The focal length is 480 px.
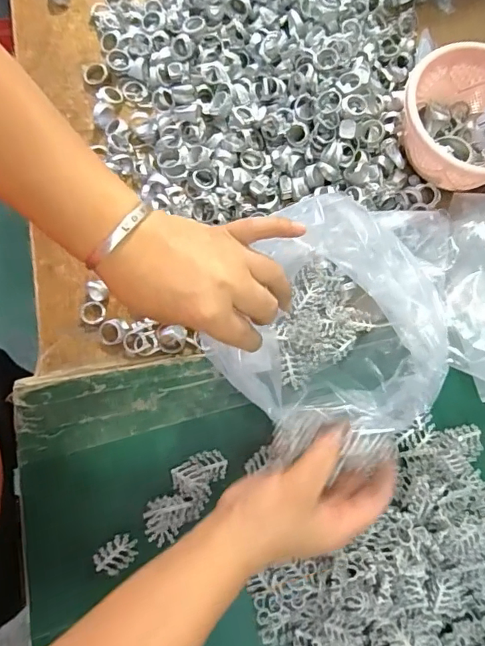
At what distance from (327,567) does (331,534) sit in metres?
0.110

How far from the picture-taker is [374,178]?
0.483 metres

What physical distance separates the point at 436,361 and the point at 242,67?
38.8 centimetres

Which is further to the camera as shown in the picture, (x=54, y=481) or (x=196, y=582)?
(x=54, y=481)

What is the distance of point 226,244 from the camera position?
12.18 inches

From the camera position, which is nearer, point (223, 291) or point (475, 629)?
point (223, 291)

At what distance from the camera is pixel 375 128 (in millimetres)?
498

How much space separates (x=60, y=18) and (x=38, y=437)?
46.1cm

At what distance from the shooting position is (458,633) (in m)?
0.400

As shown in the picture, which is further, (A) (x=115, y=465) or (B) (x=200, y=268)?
(A) (x=115, y=465)

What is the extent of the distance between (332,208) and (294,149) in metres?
0.208

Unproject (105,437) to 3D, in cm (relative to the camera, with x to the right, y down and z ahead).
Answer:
(-12.0, 10.2, 45.1)

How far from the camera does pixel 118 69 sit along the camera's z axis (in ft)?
1.740

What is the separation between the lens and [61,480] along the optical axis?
44.3 cm

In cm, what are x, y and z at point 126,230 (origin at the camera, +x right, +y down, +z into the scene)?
(-6.7, -5.6, 28.9)

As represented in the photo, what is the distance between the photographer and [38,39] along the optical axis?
0.551 metres

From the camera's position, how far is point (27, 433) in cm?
45.1

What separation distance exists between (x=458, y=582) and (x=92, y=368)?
1.261 ft

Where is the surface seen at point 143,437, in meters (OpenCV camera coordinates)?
(-0.087, 0.103, 0.451)

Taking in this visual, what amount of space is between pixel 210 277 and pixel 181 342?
18.4cm

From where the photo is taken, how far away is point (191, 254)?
301 millimetres
